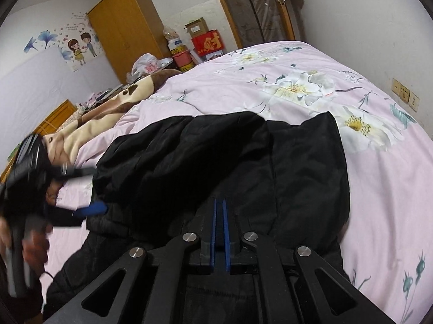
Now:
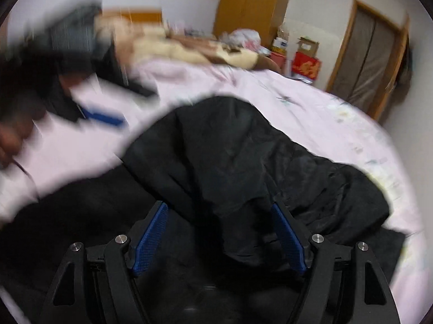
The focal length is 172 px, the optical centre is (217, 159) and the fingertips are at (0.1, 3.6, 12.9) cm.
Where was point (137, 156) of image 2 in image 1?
[92, 221]
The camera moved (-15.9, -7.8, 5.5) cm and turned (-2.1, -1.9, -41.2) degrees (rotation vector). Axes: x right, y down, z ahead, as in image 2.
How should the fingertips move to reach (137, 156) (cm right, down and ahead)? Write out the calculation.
Match in image 1: (92, 221)
Lens distortion: too large to triangulate
Depth by eye ≈ 23.4 cm
Right of the camera ≈ -11.9 cm
Down from the camera ≈ -0.5 cm
Offset = (right, down, depth) - fingertips = (-11.9, -0.5, 23.4) - (0.1, 3.6, 12.9) = (-12.0, -4.1, 10.5) cm
Would closing now pinch that exact spot? no
